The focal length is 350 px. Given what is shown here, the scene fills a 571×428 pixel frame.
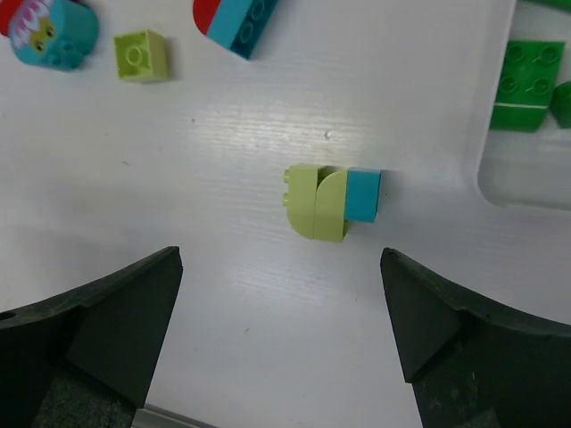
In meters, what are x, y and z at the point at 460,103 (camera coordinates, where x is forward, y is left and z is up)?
(0.221, -0.106, 0.068)

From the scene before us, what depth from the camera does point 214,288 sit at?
0.299m

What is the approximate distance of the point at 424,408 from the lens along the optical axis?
0.102 metres

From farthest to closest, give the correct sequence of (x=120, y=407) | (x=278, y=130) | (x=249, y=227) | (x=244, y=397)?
(x=244, y=397) > (x=249, y=227) > (x=278, y=130) > (x=120, y=407)

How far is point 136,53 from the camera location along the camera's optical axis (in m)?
0.259

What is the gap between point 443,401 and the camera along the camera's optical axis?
3.47 inches

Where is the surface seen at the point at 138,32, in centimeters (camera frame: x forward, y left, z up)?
(25.2, 11.2, 13.0)

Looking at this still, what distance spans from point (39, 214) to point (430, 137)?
36.2 cm

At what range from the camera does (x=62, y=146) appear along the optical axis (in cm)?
31.8

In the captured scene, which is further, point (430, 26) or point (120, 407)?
point (430, 26)

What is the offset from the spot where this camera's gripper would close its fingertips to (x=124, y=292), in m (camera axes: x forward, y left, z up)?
(-0.048, 0.043, -0.004)

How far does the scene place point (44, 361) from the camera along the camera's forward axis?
69 millimetres

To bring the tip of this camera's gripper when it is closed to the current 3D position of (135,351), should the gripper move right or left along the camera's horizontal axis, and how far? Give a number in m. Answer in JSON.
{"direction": "left", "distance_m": 0.043}

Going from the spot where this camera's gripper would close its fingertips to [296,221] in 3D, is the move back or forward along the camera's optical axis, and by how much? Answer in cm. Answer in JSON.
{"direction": "forward", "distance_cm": 8.5}

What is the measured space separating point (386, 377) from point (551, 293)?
0.130 m

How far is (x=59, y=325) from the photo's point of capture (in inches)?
2.89

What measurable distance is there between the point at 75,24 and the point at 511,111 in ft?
1.028

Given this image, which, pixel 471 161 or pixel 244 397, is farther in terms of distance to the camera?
pixel 244 397

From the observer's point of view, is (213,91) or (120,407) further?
(213,91)

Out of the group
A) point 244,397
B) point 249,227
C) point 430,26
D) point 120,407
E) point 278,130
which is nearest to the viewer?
point 120,407

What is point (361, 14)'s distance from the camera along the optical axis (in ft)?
0.747

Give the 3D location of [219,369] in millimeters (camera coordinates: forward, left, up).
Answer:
(313, 66, -142)

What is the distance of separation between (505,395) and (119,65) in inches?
11.70

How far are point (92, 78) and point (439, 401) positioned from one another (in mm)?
336

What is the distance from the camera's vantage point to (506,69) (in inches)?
7.54

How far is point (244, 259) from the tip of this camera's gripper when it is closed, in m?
0.142

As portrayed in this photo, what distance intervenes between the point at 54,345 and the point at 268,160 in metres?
0.206
